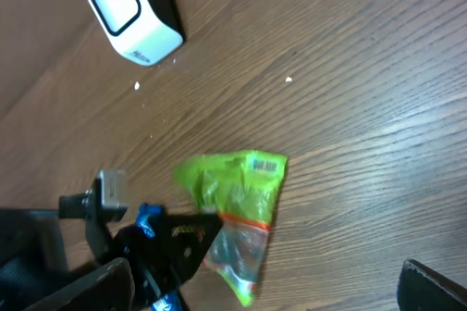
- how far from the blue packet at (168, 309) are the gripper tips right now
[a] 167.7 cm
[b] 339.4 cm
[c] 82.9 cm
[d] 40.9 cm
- d
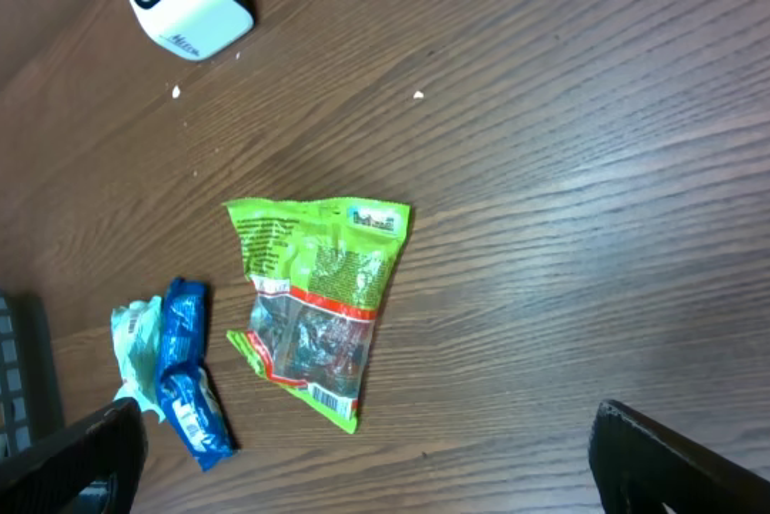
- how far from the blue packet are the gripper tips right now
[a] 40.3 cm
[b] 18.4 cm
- a
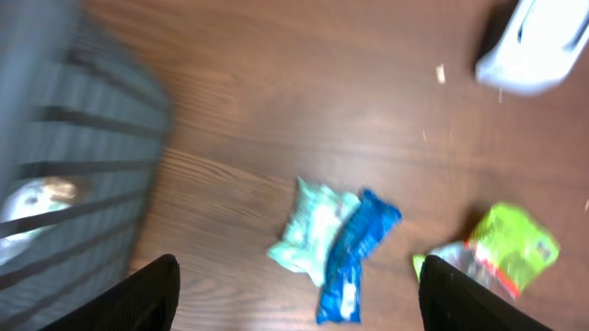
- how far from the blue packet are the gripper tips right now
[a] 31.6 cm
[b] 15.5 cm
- a
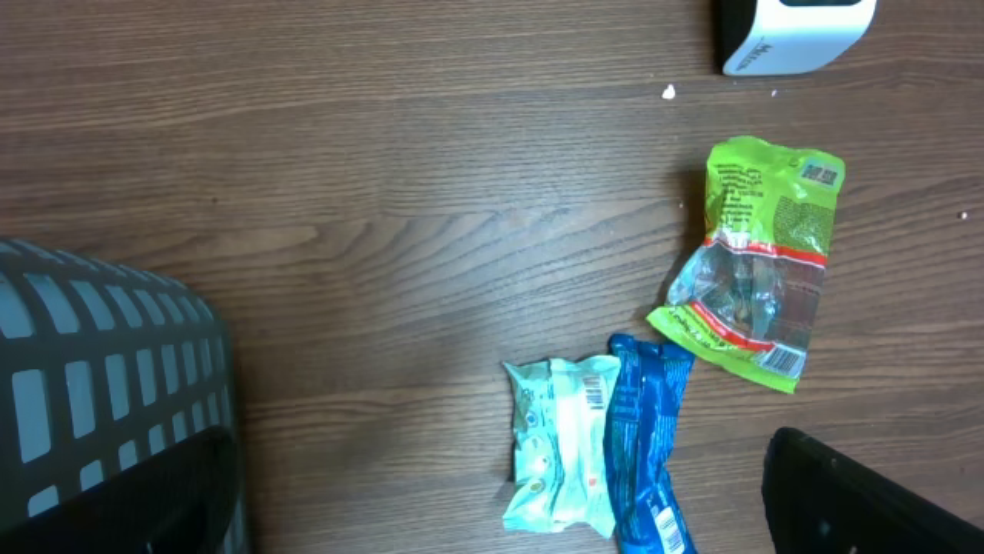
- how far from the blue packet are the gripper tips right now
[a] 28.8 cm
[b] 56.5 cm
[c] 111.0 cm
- a
